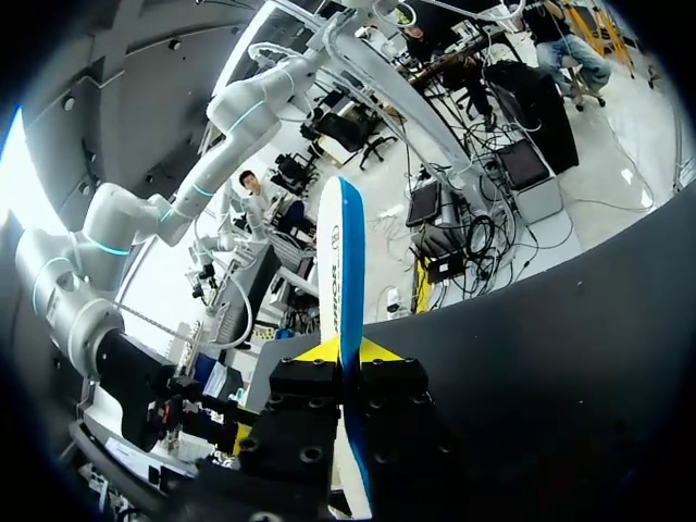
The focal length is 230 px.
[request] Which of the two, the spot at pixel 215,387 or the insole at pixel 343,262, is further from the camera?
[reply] The spot at pixel 215,387
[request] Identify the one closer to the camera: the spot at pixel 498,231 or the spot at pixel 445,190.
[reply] The spot at pixel 498,231
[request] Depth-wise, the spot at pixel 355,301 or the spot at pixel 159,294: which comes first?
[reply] The spot at pixel 355,301
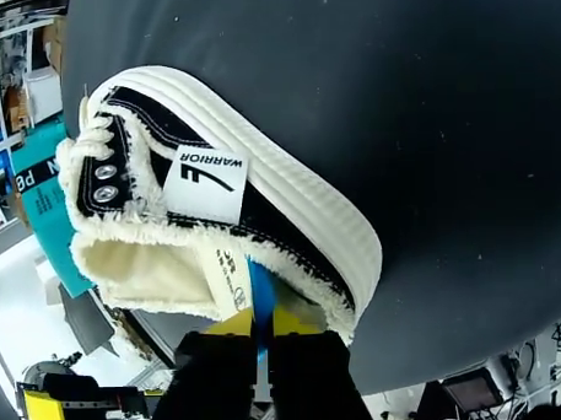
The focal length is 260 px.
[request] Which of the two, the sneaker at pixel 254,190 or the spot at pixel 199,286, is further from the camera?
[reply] The spot at pixel 199,286
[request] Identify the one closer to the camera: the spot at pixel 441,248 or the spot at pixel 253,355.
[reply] The spot at pixel 253,355
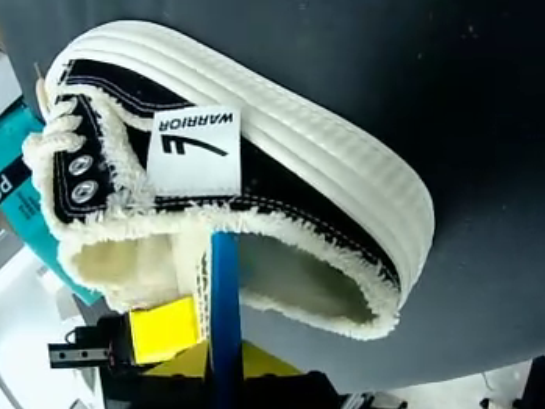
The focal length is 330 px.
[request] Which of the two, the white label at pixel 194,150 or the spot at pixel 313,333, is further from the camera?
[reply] The spot at pixel 313,333
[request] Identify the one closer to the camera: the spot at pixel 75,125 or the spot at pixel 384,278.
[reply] The spot at pixel 384,278
